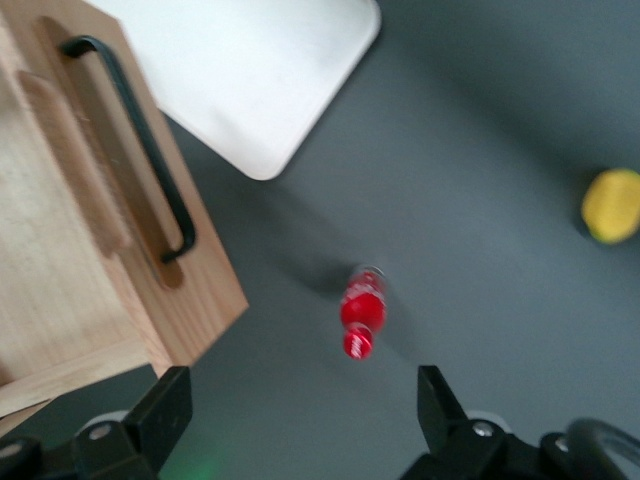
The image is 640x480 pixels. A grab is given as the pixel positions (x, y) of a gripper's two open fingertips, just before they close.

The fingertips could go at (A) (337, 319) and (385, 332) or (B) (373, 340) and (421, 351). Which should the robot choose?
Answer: A

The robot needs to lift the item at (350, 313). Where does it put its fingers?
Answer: [[336, 323], [385, 332]]

